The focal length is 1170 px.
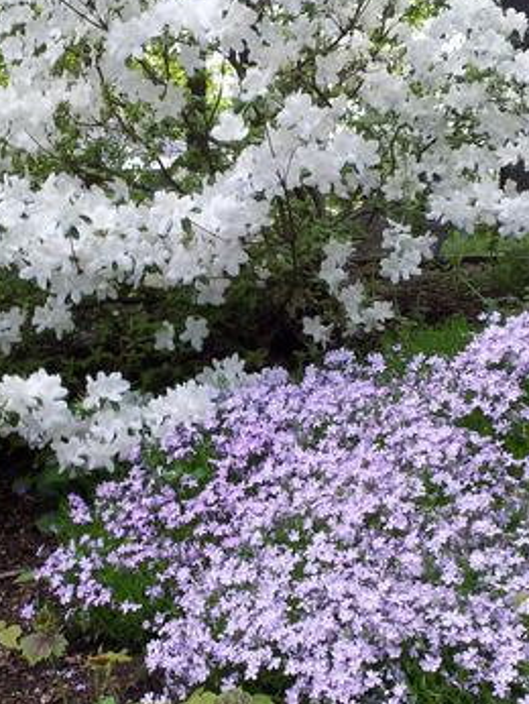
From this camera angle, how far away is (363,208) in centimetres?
525

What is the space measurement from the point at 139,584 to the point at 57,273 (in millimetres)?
1257

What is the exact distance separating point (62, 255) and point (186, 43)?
42.3 inches

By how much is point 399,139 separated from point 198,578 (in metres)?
2.22

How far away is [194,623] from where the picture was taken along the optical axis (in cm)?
347

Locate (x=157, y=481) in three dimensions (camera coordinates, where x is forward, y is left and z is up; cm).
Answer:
(435, 40, -49)

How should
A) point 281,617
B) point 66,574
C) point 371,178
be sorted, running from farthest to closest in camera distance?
1. point 371,178
2. point 66,574
3. point 281,617

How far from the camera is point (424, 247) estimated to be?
5043 mm

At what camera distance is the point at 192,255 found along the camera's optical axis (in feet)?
14.3

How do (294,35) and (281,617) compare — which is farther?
(294,35)

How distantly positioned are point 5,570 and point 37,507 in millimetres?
456

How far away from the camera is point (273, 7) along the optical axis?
4491mm

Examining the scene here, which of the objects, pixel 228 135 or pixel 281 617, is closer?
pixel 281 617

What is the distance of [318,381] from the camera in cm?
487

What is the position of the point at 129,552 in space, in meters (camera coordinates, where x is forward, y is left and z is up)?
(3.98, 0.47, -0.69)

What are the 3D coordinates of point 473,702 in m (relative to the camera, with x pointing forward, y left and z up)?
(2.95, -0.54, -0.91)

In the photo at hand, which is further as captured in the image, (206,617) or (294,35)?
(294,35)

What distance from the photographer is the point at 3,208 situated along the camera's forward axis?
14.3ft

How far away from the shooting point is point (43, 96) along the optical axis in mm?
4899

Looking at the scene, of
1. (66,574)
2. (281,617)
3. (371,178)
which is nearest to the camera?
(281,617)

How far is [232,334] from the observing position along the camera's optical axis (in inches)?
215

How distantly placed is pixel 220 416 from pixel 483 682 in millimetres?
1992

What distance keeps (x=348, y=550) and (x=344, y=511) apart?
0.59 feet
